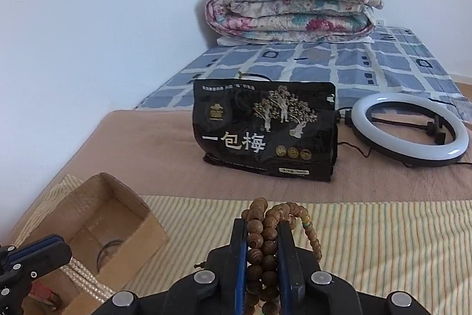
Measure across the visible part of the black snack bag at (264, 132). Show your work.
Actual size ≈ 14.7 cm
Edges: (263, 174), (266, 81)
Size in pixels = √((266 − 263)² + (174 − 81)²) = 93 px
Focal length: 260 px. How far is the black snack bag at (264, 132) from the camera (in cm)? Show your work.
Depth = focal length × actual size / size in pixels = 260 × 14.7 / 93 = 41.1 cm
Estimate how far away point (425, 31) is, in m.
1.177
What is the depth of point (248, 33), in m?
1.054
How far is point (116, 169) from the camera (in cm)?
49.8
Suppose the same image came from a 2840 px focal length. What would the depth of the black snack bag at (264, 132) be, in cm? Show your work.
Depth = focal length × actual size / size in pixels = 2840 × 14.7 / 93 = 448.9 cm
